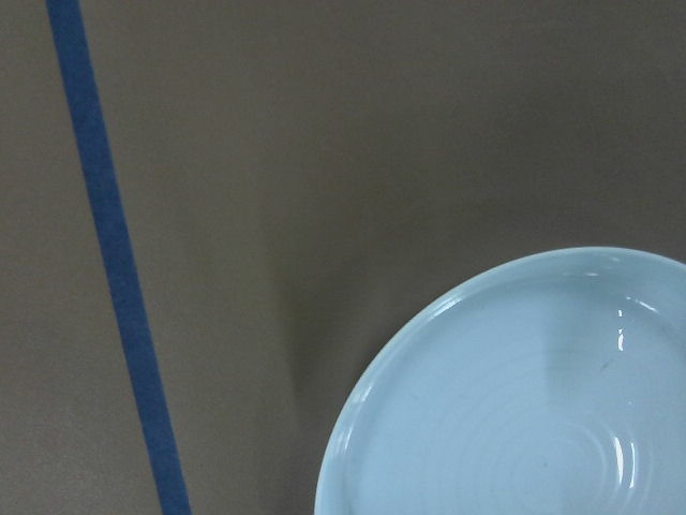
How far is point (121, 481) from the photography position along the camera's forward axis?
7.05 inches

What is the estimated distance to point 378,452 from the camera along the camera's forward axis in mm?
181

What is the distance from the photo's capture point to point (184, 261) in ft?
0.568

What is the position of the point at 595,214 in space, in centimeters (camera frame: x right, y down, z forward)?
(9.5, -2.0, 18.9)

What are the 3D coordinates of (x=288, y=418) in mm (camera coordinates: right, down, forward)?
(-19, 55, 184)

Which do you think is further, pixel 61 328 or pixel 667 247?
pixel 667 247

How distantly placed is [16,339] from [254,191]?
0.094m

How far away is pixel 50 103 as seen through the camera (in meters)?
0.162

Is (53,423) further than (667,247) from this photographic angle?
No

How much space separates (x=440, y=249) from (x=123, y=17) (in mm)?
130

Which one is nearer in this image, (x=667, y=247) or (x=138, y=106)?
(x=138, y=106)

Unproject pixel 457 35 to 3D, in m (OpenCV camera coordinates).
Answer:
(0.040, -0.080, 0.175)

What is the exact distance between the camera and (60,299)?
0.169 meters

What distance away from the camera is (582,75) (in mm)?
182

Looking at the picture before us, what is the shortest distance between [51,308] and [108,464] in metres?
0.058

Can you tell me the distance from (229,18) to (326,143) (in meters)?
0.051

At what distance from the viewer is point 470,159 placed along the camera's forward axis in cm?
18.1

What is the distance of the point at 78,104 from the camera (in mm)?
163

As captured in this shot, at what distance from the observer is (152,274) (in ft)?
0.565

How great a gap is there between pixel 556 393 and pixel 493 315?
39 mm
